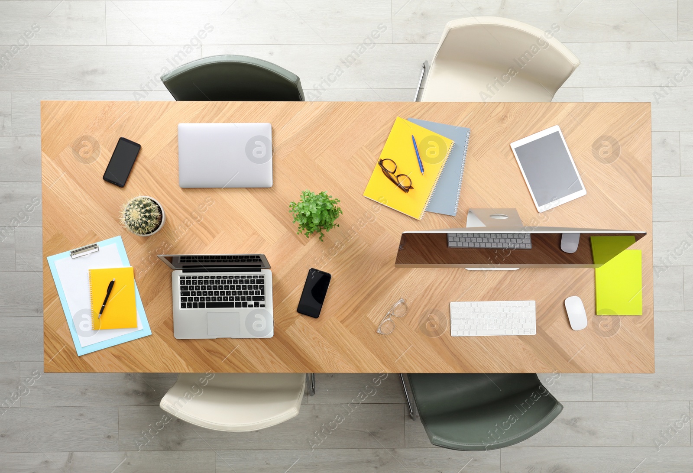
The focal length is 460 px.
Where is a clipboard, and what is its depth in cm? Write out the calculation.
Location: (81, 298)
Opposite edges: (79, 248), (106, 347)
Size in pixels = √((106 - 79)² + (347 - 248)²) = 103 px
Physical size ≈ 32.0 cm
Distance = focal length × physical size / size in pixels = 460 × 32.0 / 103 = 142.9 cm
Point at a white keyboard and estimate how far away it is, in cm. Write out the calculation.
Location: (493, 318)
Opposite edges: (450, 319), (535, 317)
Size in pixels = √((535 - 450)² + (319 - 317)²) = 85 px
Physical size ≈ 27.1 cm
Distance = focal length × physical size / size in pixels = 460 × 27.1 / 85 = 146.7 cm
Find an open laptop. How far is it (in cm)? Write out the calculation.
Location: (221, 296)
Opposite edges: (171, 283), (271, 307)
Size in pixels = √((271 - 171)² + (307 - 283)²) = 103 px
Physical size ≈ 32.0 cm
Distance = focal length × physical size / size in pixels = 460 × 32.0 / 103 = 142.9 cm
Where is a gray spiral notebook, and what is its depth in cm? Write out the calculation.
Location: (450, 169)
Opposite edges: (447, 214), (449, 125)
Size in pixels = √((449 - 447)² + (214 - 125)²) = 89 px
Physical size ≈ 28.4 cm
Distance = focal length × physical size / size in pixels = 460 × 28.4 / 89 = 146.8 cm
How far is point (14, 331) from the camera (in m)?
2.060
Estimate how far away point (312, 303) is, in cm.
144.2
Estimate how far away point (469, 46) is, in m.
1.618
